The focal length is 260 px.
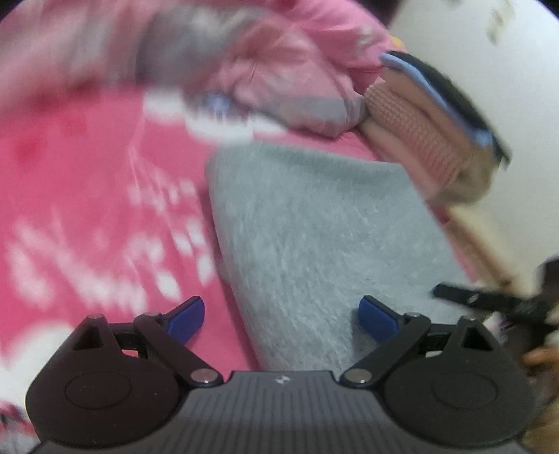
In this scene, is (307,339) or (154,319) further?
(307,339)

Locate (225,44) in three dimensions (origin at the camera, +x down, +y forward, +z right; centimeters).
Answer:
(-33.0, 34.5, -9.5)

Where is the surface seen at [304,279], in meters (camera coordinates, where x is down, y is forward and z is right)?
(0.026, 0.164, 0.015)

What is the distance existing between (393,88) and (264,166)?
1.432ft

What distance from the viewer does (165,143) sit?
27.0 cm

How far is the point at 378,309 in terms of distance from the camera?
120 millimetres

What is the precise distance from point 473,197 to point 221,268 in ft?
1.790

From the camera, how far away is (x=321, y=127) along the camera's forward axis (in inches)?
16.87

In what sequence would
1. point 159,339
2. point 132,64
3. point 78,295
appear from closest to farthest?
point 159,339 → point 78,295 → point 132,64

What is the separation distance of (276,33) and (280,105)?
0.457 ft

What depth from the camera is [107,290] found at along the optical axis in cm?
14.1

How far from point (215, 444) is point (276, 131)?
16.32 inches

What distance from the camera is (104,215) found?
0.577 feet

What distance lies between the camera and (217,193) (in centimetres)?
19.1

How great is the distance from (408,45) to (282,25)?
159.3 centimetres

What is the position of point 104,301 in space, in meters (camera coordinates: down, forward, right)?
(0.040, 0.136, -0.114)

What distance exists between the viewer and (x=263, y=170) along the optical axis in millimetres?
202

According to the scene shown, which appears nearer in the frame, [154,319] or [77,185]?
[154,319]

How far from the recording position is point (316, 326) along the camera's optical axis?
144 mm

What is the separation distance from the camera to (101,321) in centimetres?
7.9

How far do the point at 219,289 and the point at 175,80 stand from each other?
379 mm

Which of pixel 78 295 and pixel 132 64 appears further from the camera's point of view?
pixel 132 64

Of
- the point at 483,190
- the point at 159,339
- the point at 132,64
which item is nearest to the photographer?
the point at 159,339
